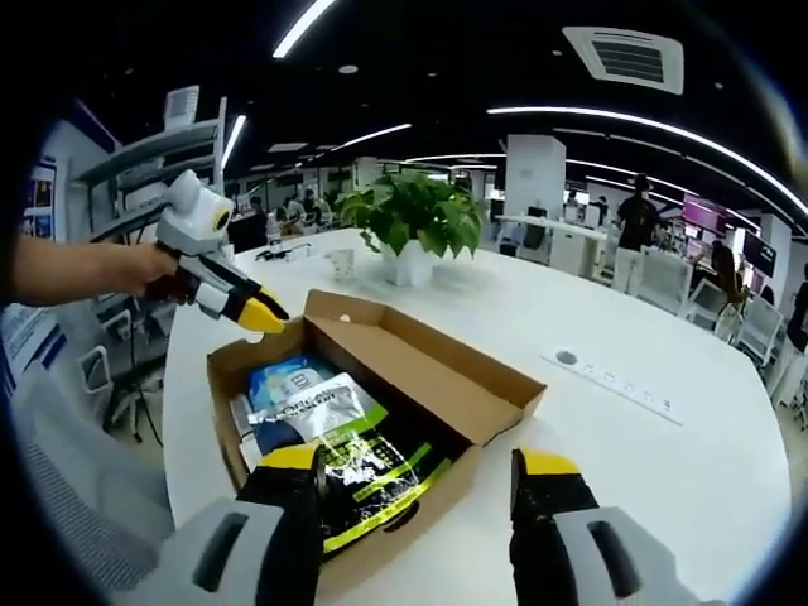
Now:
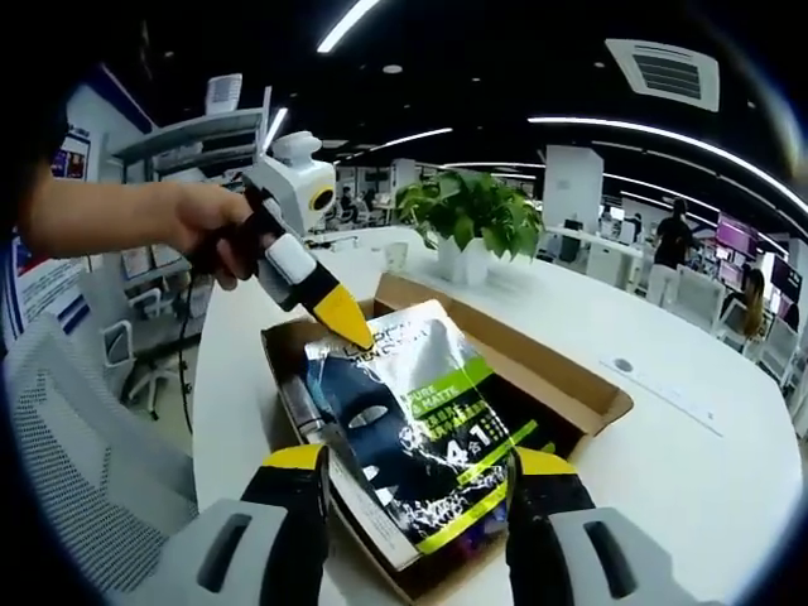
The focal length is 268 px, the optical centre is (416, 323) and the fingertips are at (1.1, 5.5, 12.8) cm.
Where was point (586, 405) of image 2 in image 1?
[513, 405]
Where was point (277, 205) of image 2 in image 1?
[189, 258]
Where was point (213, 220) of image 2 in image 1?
[150, 274]
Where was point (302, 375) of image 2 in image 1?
[246, 392]
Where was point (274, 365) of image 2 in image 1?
[219, 385]
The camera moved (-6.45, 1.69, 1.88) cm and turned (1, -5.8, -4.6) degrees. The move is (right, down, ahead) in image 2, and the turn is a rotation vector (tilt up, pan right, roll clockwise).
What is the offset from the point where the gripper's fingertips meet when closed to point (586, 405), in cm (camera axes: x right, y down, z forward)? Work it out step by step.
In image 1: (513, 405)
Lens distortion: too large to triangulate
Depth by eye: about 26.6 cm
Right of the camera: about 20.7 cm
Down from the camera: about 10.0 cm
From the fingertips = (right, down, depth) - fingertips = (20.7, 10.0, 26.6) - (1.1, 5.5, 12.8) = (19.6, 4.5, 13.8) cm
Between the fingers? no
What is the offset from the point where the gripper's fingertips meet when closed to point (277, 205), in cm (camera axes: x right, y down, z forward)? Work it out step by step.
In image 1: (189, 258)
Lens distortion: too large to triangulate
Depth by eye: about 15.9 cm
Right of the camera: about -9.9 cm
Down from the camera: about -8.5 cm
From the fingertips = (right, down, depth) - fingertips = (-9.9, -8.5, 15.9) - (1.1, 5.5, 12.8) = (-11.0, -14.0, 3.1) cm
Between the fingers? no
